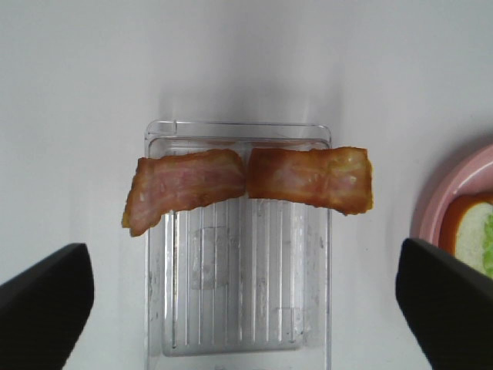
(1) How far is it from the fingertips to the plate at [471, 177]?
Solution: 11.5 inches
